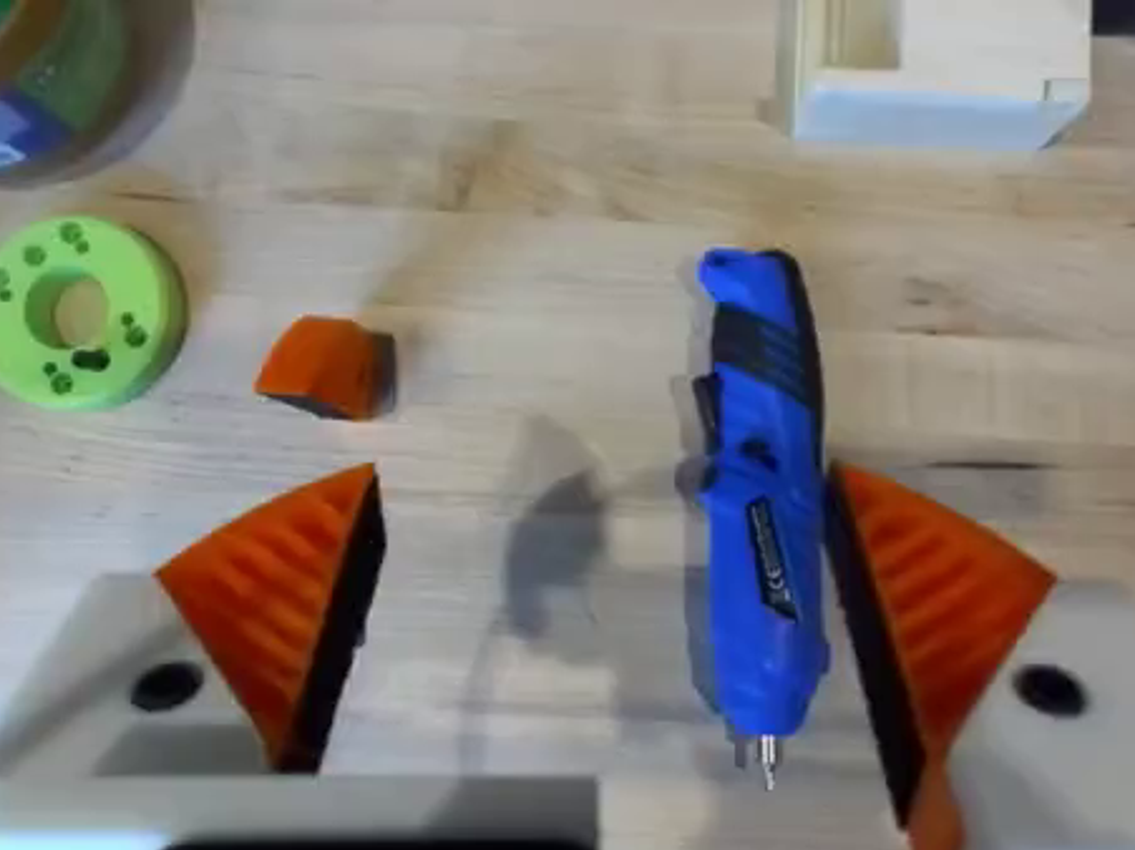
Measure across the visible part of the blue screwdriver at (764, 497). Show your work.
Physical span ≈ 20.5 cm
Opposite edges: (748, 252), (782, 747)
Span in pixels = sqrt((782 - 748)^2 + (747 - 252)^2) = 496 px
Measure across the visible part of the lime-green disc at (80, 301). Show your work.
Physical span ≈ 8.7 cm
Opposite edges: (80, 217), (80, 408)
Span in pixels = 408 - 217 = 191 px
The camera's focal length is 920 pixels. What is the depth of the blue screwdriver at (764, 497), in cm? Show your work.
Distance from the camera = focal length * physical span / span in pixels = 920 * 20.5 / 496 = 38.0 cm
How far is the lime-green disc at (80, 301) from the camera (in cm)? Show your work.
Distance from the camera = focal length * physical span / span in pixels = 920 * 8.7 / 191 = 41.9 cm
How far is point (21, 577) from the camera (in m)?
0.421
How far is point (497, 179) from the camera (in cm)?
43.2
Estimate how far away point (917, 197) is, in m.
0.426
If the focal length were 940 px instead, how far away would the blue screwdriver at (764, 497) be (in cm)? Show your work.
Distance from the camera = focal length * physical span / span in pixels = 940 * 20.5 / 496 = 38.9 cm
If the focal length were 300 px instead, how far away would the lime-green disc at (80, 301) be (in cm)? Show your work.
Distance from the camera = focal length * physical span / span in pixels = 300 * 8.7 / 191 = 13.7 cm
